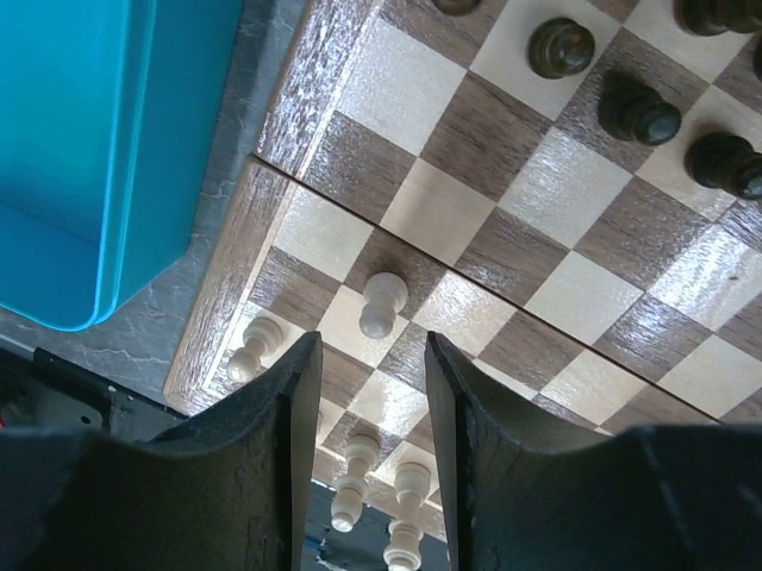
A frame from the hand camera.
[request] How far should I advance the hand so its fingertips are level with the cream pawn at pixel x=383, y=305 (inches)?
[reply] About 0.8 in along the axis.
